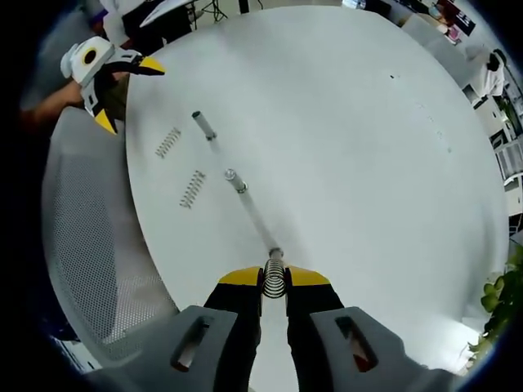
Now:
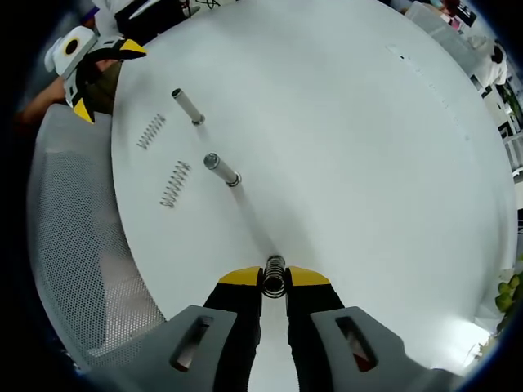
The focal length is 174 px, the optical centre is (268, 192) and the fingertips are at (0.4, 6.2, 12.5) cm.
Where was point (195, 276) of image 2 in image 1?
[208, 269]
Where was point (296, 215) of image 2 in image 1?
[296, 221]
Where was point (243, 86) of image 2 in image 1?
[249, 106]
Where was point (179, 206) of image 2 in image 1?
[195, 209]
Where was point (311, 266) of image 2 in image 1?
[311, 267]
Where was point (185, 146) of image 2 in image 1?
[200, 157]
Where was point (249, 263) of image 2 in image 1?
[251, 263]
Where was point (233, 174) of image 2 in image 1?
[242, 182]
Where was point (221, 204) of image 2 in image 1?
[231, 209]
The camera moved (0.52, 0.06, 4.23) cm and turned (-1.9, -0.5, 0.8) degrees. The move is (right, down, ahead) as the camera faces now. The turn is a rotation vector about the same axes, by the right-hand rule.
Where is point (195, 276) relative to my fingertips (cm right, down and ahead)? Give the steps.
In image 1: (208, 269)
Lens distortion: too large to triangulate
Depth ~ 15.7 cm
Right of the camera ~ -7.7 cm
Down from the camera ~ 8.9 cm
Offset = (right, down, depth) - fingertips = (-7.7, 8.9, 15.7) - (0.4, 6.2, 12.5) = (-8.1, 2.7, 3.2) cm
Between the fingers? no
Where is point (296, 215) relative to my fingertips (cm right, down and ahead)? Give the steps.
In image 1: (296, 221)
Lens distortion: small
With the camera's turn undone = (296, 221) rotated by (1.9, 0.5, -0.8) degrees = (298, 215)
Parallax in x = 298 - 296 = 2 px, too small to triangulate
Depth ~ 16.1 cm
Right of the camera = (x - centre x) * depth / focal length = (296 - 268) * 16.1 / 174 = 2.6 cm
Down from the camera = (y - centre y) * depth / focal length = (215 - 192) * 16.1 / 174 = 2.1 cm
Offset = (right, down, depth) - fingertips = (2.6, 2.1, 16.1) - (0.4, 6.2, 12.5) = (2.2, -4.1, 3.6) cm
Between the fingers? no
